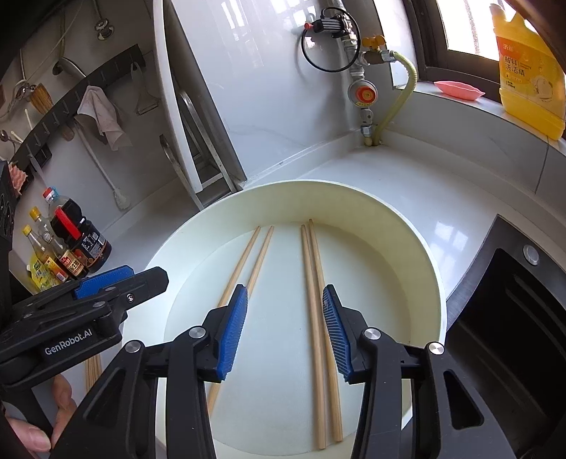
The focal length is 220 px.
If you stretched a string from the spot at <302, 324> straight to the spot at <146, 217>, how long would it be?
Around 519 millimetres.
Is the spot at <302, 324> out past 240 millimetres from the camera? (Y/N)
N
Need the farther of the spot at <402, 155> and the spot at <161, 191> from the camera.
The farther one is the spot at <161, 191>.
